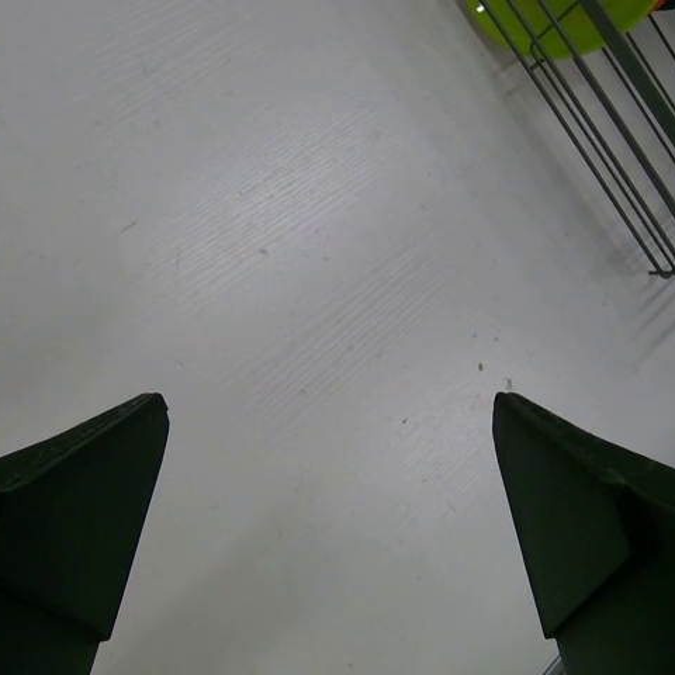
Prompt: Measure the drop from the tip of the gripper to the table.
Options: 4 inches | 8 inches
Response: 8 inches

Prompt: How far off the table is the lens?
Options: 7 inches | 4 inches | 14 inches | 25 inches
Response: 14 inches

